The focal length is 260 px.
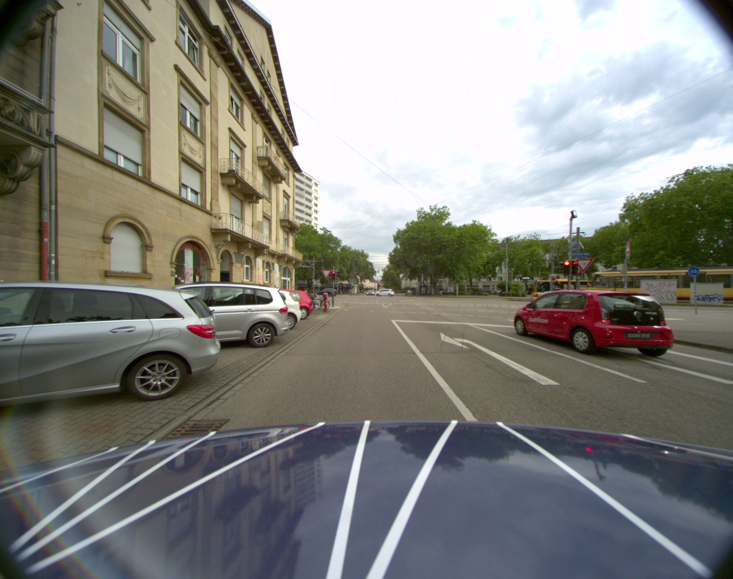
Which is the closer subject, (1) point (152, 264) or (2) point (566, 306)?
(2) point (566, 306)

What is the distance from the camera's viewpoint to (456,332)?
9126mm

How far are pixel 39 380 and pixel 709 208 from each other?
6230cm

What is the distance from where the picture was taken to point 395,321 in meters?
12.8

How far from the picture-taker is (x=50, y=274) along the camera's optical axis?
7131 millimetres

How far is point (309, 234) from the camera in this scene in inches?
3023

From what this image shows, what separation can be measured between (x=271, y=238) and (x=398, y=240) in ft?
169

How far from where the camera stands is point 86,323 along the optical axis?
315cm

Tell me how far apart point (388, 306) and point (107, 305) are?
2031cm

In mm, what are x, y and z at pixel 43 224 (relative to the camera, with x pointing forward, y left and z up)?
(6911, 8696, 1807)

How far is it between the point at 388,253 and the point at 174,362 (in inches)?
2293

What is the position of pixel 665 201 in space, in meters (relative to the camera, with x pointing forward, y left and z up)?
(40.61, -46.91, 14.23)

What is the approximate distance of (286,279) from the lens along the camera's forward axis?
27556 mm

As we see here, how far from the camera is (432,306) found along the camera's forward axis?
21653 millimetres

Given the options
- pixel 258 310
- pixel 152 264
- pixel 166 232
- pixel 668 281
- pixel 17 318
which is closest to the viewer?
pixel 17 318

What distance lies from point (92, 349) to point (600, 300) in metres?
8.78

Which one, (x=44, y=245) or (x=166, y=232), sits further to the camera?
(x=166, y=232)

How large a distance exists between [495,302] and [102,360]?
28.6 m

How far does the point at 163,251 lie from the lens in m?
11.1

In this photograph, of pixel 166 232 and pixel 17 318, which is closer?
pixel 17 318

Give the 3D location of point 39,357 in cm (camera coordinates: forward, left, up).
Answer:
(285, 364, -72)

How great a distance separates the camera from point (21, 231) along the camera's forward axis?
6.54 m

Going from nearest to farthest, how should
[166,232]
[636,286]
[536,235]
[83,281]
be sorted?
[83,281] → [166,232] → [636,286] → [536,235]
